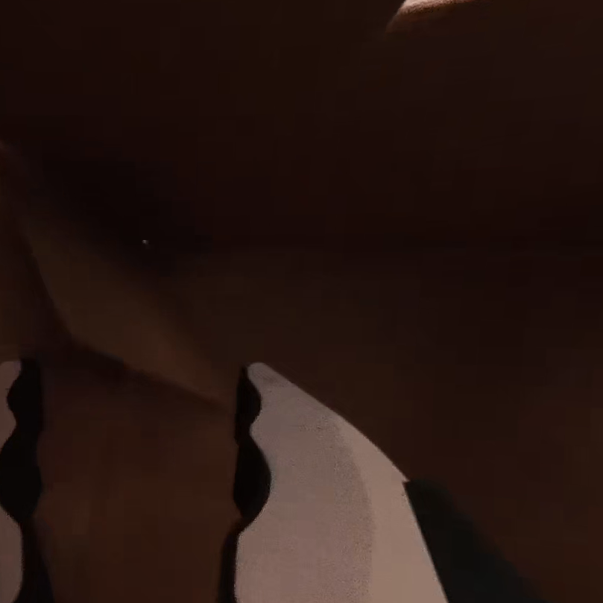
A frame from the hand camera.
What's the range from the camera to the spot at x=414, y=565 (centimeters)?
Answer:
It's roughly 8.0 centimeters from the lens.
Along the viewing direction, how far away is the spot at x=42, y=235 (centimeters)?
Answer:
Looks like 17.3 centimeters.
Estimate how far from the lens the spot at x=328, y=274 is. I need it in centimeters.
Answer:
The spot at x=328, y=274 sits about 22.3 centimeters away.
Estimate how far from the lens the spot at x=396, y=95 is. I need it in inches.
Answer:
Maybe 5.4 inches.
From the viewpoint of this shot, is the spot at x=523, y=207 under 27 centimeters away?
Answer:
Yes.
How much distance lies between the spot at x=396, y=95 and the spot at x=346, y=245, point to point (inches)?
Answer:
Roughly 3.3 inches.
